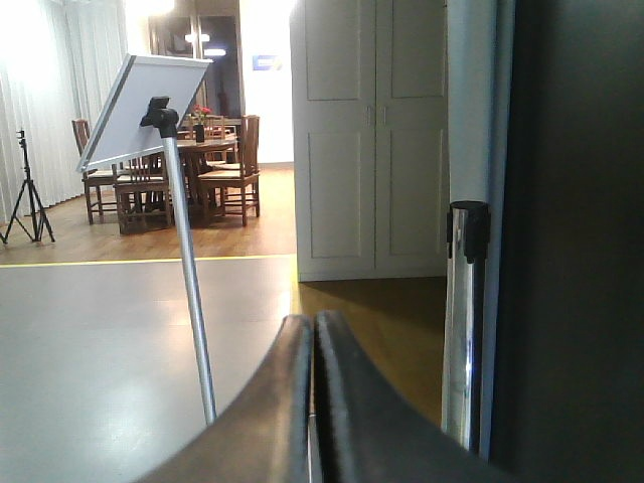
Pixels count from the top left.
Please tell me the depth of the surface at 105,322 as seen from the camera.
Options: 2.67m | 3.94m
2.67m
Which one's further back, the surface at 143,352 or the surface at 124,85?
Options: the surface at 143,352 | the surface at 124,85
the surface at 143,352
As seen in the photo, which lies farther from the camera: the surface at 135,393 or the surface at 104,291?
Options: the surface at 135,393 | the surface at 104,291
the surface at 104,291
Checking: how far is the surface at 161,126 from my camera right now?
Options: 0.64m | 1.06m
1.06m
